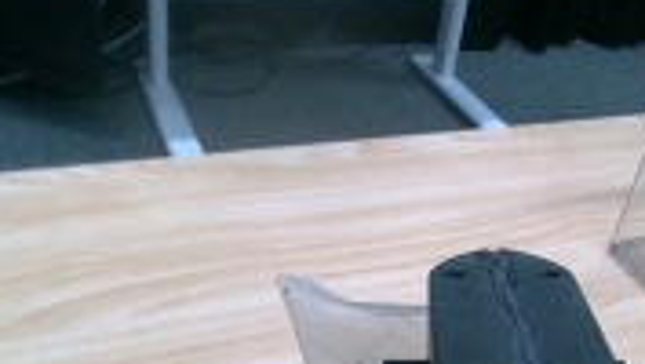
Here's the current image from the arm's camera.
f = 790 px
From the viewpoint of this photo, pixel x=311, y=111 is 186.8 cm away.
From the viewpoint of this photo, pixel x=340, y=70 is 207.9 cm away.
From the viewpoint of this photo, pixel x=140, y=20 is 190.5 cm away.
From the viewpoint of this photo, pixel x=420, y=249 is 42.1 cm away.
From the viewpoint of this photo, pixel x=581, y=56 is 242.4 cm away.
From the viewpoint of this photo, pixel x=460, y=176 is 49.2 cm away.
